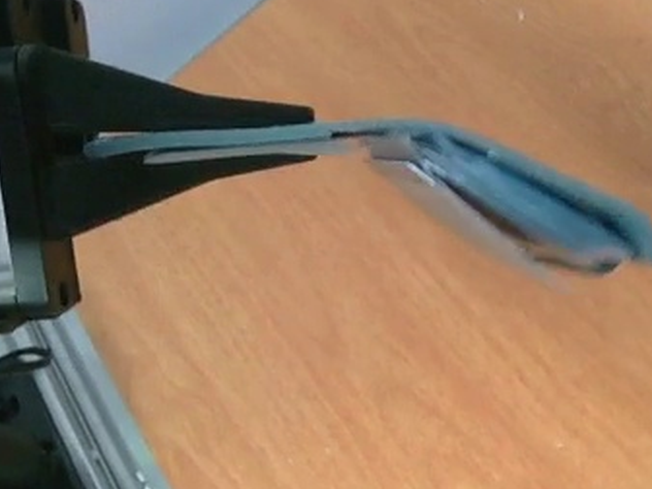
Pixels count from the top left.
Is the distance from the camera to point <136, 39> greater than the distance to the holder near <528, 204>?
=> Yes
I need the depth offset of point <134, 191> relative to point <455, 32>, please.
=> -35.9 cm
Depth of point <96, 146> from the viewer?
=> 21.6 cm
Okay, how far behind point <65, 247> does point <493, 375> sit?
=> 21.2 cm
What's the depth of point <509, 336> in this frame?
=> 43.9 cm
